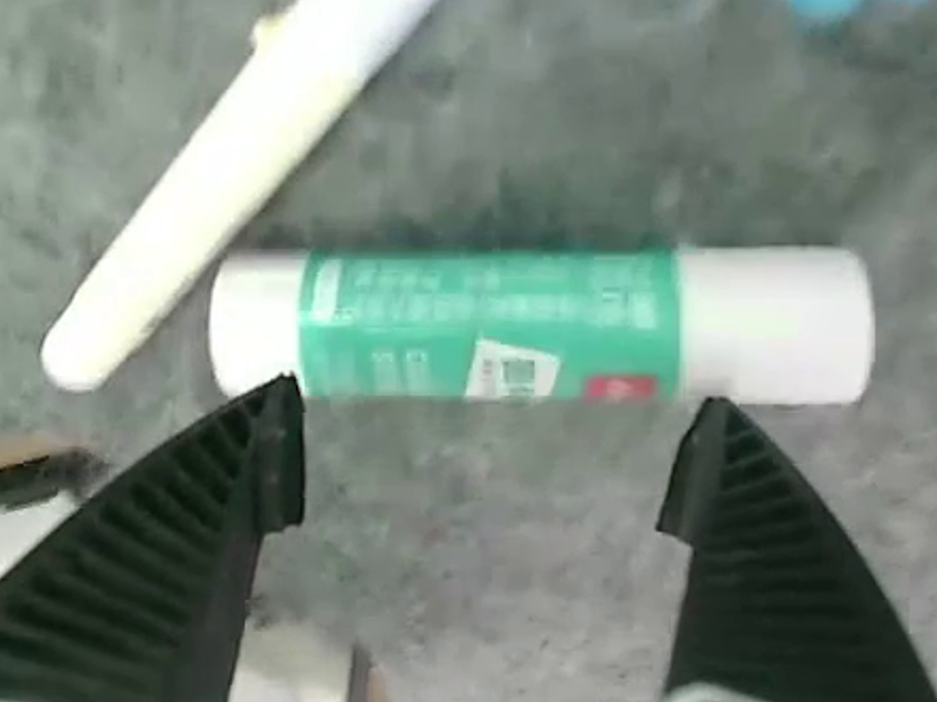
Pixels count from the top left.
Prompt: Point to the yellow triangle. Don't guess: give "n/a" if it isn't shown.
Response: n/a

Prompt: Point to a green-and-white glue stick. Don't guess: give "n/a" if it isn't shown.
Response: (535, 322)

Prompt: Depth of the cream pen at pixel (322, 69) from the viewer, in centimetres? Don't guess: give "n/a" if it isn't shown.
Response: around 12.0 centimeters

